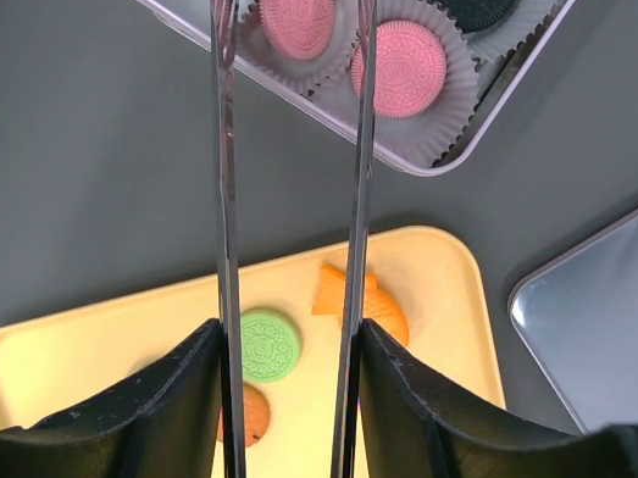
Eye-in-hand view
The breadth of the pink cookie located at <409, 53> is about 1.3 inches.
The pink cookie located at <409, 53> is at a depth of 8.7 inches.
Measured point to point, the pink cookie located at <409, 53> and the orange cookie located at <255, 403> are 8.1 inches apart.
